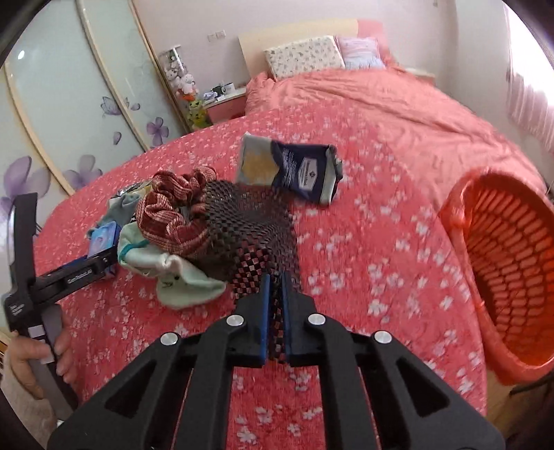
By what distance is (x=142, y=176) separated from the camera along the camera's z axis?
0.344 m

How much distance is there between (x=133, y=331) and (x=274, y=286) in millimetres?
148

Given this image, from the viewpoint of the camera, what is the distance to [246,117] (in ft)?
1.259

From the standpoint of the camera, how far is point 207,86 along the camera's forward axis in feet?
5.754

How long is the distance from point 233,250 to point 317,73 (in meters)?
1.884

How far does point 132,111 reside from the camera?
47.30 inches

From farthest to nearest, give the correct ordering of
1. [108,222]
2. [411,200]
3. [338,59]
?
[338,59]
[108,222]
[411,200]

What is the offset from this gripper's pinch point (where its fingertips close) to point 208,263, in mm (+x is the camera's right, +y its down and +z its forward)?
(-51, -9, 20)

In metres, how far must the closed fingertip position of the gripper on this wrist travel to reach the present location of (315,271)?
0.034

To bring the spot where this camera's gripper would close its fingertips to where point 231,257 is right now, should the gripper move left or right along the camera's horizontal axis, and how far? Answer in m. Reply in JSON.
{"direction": "left", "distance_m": 0.029}

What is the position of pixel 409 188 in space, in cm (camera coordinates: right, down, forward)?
(12.9, -3.6, 17.6)

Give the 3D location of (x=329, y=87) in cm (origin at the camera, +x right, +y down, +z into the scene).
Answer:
(34.3, -90.8, 115.9)

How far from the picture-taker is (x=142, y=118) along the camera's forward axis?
133.6cm

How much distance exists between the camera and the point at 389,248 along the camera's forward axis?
5.72 inches

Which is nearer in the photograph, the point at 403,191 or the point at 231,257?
the point at 231,257

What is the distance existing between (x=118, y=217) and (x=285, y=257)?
244 millimetres

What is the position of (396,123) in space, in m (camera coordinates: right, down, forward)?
(0.512, -0.436, 0.729)

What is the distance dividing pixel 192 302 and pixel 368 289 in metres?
0.125

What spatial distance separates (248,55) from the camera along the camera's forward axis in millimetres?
1502

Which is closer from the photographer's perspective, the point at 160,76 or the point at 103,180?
the point at 103,180

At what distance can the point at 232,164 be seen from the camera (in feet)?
0.893

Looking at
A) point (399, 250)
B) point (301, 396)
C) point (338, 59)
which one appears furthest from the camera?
point (338, 59)

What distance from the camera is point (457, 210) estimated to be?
6.02 inches

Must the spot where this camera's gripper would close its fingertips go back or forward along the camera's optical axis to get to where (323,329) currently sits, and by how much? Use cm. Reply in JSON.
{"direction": "back", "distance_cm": 5.7}

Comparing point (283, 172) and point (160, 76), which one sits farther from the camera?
point (160, 76)

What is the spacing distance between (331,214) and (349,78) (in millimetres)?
1626

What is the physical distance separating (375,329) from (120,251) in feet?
0.684
